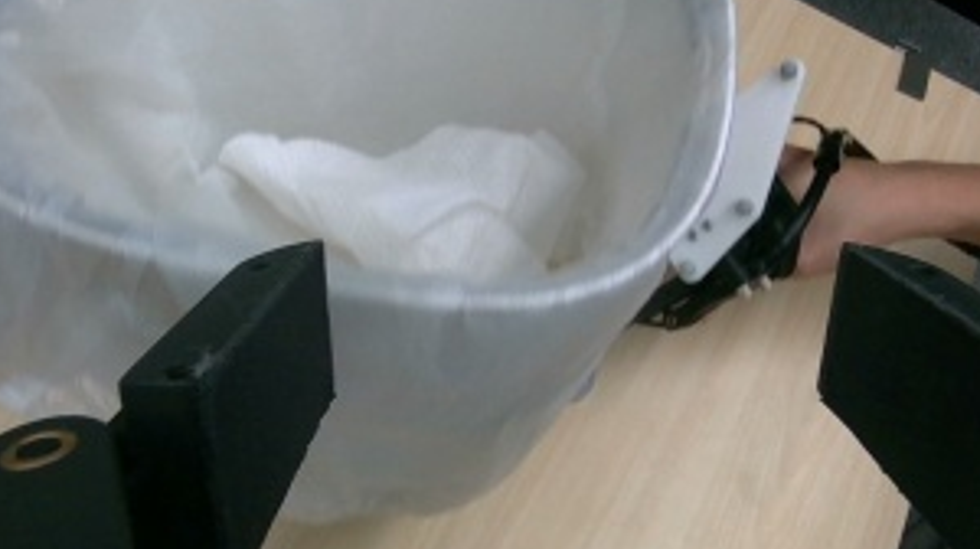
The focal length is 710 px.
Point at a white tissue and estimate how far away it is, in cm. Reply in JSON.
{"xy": [452, 207], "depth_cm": 28.1}
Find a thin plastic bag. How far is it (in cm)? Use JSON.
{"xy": [129, 4], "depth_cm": 22.6}
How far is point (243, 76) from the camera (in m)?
0.285
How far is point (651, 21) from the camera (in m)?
0.249
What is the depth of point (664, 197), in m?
0.178
